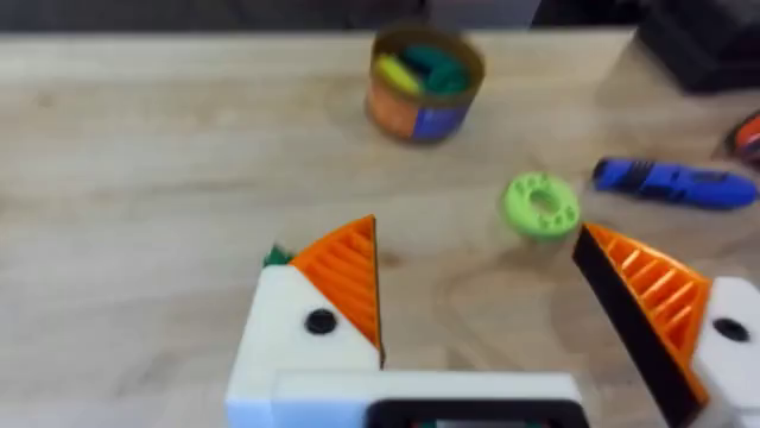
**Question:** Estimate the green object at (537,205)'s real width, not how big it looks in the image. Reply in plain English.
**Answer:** It's about 91 mm across.

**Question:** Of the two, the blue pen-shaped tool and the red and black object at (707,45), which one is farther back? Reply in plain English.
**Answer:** Probably the red and black object.

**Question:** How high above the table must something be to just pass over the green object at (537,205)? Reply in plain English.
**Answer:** It reaches 22 mm.

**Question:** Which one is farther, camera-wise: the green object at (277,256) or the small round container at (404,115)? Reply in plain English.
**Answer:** Looks like the small round container.

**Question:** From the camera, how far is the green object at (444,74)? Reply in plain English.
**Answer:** The depth is 520 mm.

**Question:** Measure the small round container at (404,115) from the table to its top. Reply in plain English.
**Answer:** I'd say 87 mm.

